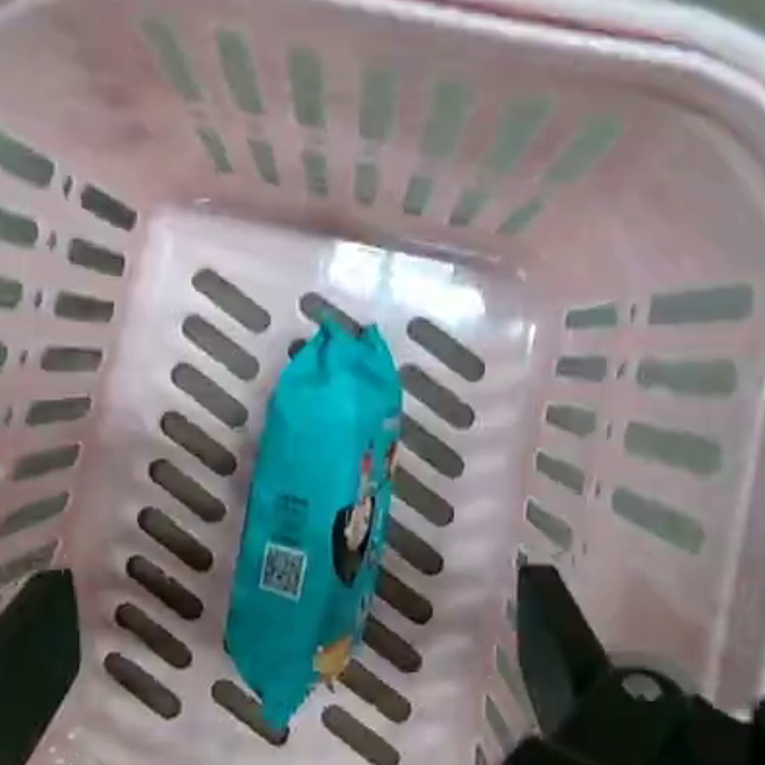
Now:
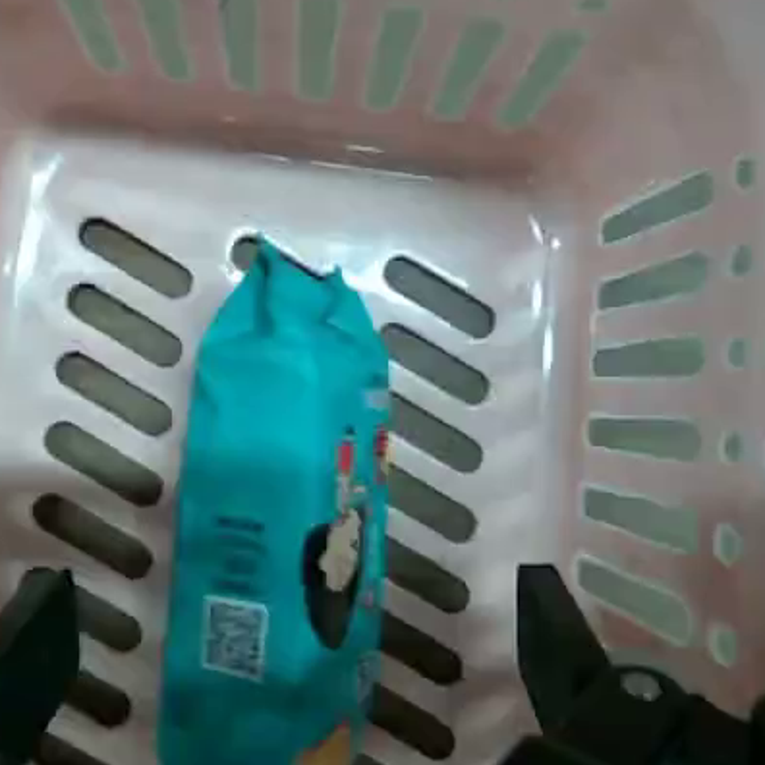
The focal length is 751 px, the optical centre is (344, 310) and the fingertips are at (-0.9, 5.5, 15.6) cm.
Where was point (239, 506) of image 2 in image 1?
[293, 489]
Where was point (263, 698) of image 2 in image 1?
[298, 612]
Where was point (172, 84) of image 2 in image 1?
[268, 188]
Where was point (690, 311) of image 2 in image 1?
[594, 394]
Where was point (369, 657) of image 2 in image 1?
[368, 596]
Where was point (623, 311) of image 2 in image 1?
[565, 381]
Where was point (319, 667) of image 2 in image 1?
[336, 597]
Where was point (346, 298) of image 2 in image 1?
[378, 348]
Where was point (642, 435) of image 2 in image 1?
[560, 470]
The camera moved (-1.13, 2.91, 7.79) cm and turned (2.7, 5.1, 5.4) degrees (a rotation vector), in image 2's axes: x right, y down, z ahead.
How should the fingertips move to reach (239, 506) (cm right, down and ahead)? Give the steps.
In image 1: (293, 489)
Lens distortion: small
With the camera's turn undone = (293, 489) rotated by (-2.7, -5.1, -5.4) degrees = (243, 536)
Parallax in y = 536 - 506 = 30 px
Pixels from centre = 536 - 310 = 226 px
Depth = (focal length * move down - pixels from centre * move ahead) / parallax = (751 * 2.91 - 226 * 7.79) / 30 = (2185.41 - 1760.54) / 30 = 424.87 / 30 = 14.2 cm
Right of the camera = (x - centre x) * depth / focal length = (239 - 344) * 14.2 / 751 = -2.0 cm
Down from the camera = (y - centre y) * depth / focal length = (506 - 310) * 14.2 / 751 = 3.7 cm
From the fingertips = (right, down, depth) - fingertips = (-2.0, 3.7, 14.2) - (-0.9, 5.5, 15.6) = (-1.1, -1.8, -1.4) cm
Between the fingers? no
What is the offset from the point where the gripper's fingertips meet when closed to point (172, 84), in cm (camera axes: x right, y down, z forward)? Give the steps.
In image 1: (268, 188)
Lens distortion: small
With the camera's turn undone = (268, 188) rotated by (-2.7, -5.1, -5.4) degrees = (191, 234)
Parallax in y = 234 - 84 = 150 px
Pixels from centre = 234 - 310 = -76 px
Depth = (focal length * move down - pixels from centre * move ahead) / parallax = (751 * 2.91 - (-76) * 7.79) / 150 = (2185.41 - (-592.04)) / 150 = 2777.45 / 150 = 18.5 cm
Right of the camera = (x - centre x) * depth / focal length = (172 - 344) * 18.5 / 751 = -4.2 cm
Down from the camera = (y - centre y) * depth / focal length = (84 - 310) * 18.5 / 751 = -5.6 cm
From the fingertips = (right, down, depth) - fingertips = (-4.2, -5.6, 18.5) - (-0.9, 5.5, 15.6) = (-3.3, -11.1, 2.9) cm
Between the fingers? no
